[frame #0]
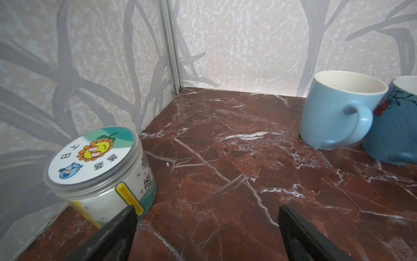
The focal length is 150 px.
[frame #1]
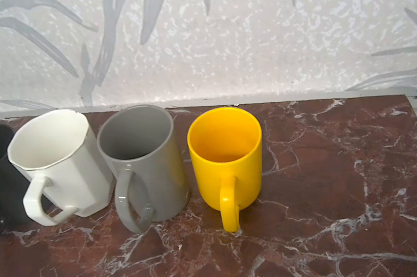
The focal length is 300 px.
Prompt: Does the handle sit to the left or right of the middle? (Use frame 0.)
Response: Right

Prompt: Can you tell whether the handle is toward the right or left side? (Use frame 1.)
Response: Left

